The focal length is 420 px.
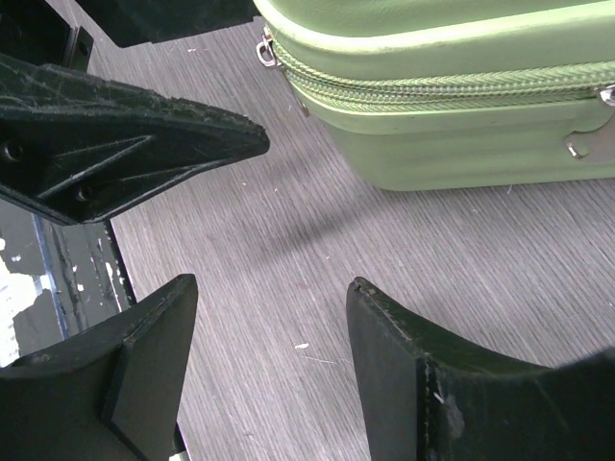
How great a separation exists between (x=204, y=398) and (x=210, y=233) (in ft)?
0.346

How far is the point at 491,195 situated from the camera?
0.232 metres

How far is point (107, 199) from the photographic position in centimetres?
15.2

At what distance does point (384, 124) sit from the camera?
0.427ft

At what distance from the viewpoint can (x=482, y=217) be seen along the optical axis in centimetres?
23.1

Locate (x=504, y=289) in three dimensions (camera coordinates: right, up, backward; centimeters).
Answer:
(10.1, -3.0, -22.0)

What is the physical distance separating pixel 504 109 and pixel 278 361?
185 millimetres

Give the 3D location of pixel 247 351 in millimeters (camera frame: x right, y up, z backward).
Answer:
(-37, -74, -253)

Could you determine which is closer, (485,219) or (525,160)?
(525,160)

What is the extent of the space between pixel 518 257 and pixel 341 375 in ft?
0.370

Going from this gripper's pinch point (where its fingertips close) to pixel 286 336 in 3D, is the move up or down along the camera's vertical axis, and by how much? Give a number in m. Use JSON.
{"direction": "down", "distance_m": 0.044}

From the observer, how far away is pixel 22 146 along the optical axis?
0.128m

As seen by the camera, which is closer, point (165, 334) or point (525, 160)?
point (165, 334)

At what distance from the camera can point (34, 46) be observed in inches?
5.80

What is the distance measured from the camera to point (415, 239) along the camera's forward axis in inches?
9.40

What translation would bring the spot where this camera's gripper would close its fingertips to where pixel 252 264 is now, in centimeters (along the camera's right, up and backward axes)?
(-2.1, -0.2, -11.6)

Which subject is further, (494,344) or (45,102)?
(494,344)

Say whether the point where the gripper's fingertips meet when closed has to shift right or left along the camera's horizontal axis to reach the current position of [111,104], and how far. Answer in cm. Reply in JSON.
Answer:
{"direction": "left", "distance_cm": 4.1}

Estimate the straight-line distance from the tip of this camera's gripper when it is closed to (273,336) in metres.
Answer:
0.111

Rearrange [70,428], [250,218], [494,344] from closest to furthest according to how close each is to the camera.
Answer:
[70,428], [494,344], [250,218]

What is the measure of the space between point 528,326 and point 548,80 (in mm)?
148

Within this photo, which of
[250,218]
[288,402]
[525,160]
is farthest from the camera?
[250,218]

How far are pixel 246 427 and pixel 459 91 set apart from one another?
21.7 centimetres

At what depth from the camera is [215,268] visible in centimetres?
27.1

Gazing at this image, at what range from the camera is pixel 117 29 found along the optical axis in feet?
0.565

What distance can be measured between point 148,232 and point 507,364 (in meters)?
0.266

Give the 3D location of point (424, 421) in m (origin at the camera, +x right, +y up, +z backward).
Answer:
(0.020, -0.034, -0.074)
